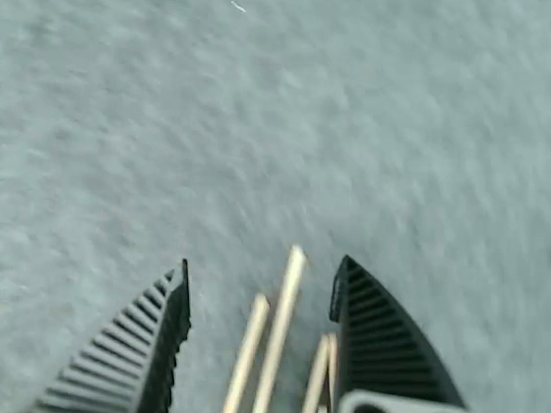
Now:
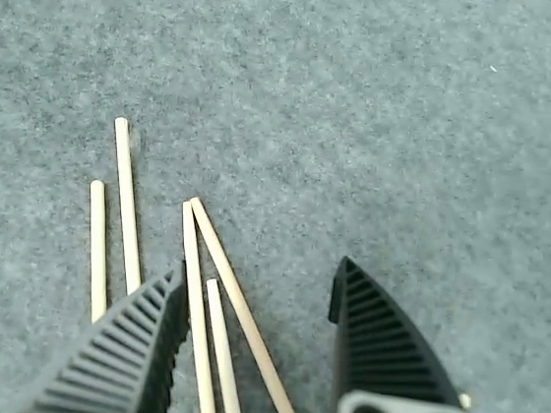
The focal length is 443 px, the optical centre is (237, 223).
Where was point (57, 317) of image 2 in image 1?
[203, 394]
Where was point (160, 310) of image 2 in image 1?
on the gripper
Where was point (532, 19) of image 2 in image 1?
out of view
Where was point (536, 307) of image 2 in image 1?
out of view
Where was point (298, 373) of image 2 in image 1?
out of view
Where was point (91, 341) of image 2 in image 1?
on the gripper
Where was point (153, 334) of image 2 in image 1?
on the gripper
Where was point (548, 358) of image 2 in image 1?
out of view
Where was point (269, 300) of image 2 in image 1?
out of view
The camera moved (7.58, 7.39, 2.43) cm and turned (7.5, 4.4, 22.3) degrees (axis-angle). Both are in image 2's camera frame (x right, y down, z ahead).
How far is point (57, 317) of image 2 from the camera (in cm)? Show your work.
Same point in image 1: (203, 394)
Lens distortion: small
Corrected for the turn = (203, 394) rotated by (-7.5, -4.4, -22.3) degrees = (250, 471)
Shift in x = 250 − 57 = 193 px
Pixels from centre = 250 − 237 = 13 px
Depth = (focal length × move right − pixels from centre × move ahead) / shift = (443 × 7.58 − 13 × 2.43) / 193 = (3357.94 − 31.59) / 193 = 3326.35 / 193 = 17.2 cm
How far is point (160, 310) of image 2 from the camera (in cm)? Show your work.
Same point in image 1: it moves with the camera, so can't triangulate
Estimated depth ≈ 10.5 cm
